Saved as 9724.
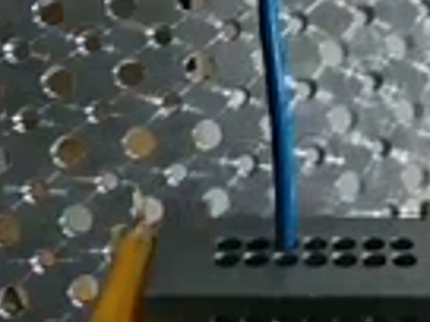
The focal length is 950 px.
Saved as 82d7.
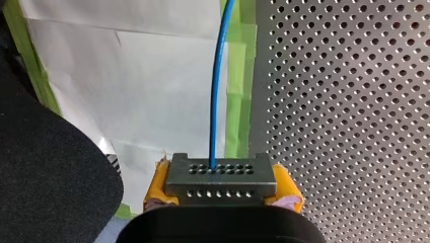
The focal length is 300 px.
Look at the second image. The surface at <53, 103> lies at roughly 26 in from the camera.
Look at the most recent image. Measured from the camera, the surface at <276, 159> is 21 in away.
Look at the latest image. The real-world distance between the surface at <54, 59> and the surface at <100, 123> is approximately 6 in.
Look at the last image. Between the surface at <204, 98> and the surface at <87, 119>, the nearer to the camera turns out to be the surface at <204, 98>.
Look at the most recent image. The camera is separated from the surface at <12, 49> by 24 in.
